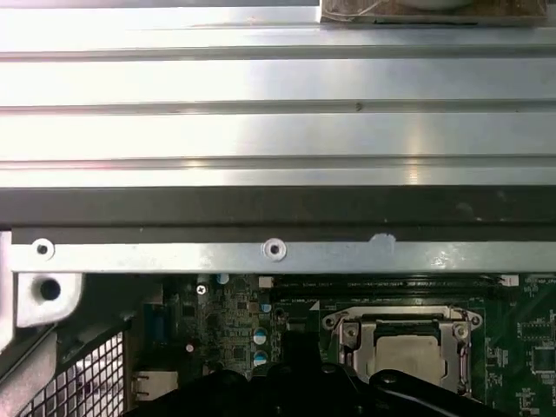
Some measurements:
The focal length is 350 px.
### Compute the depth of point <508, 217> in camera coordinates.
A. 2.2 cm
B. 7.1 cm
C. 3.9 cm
B

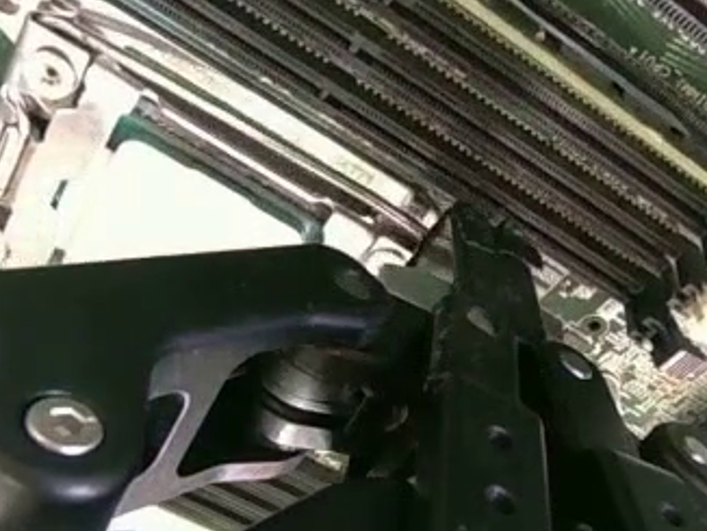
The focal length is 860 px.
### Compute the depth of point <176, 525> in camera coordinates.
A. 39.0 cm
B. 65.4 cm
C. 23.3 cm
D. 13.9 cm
C

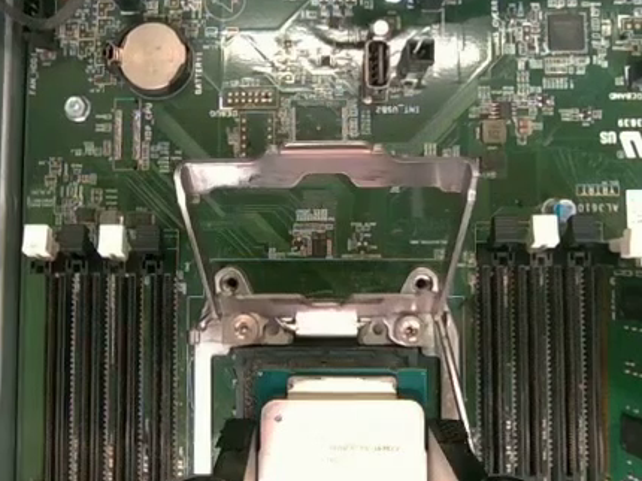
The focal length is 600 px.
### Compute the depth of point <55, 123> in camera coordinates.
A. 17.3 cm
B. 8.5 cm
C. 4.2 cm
A

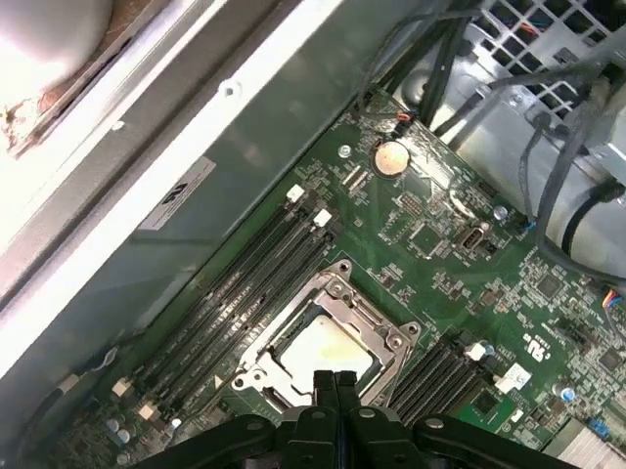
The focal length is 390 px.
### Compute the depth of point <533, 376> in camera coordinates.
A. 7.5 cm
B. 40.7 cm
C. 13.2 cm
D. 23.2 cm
D

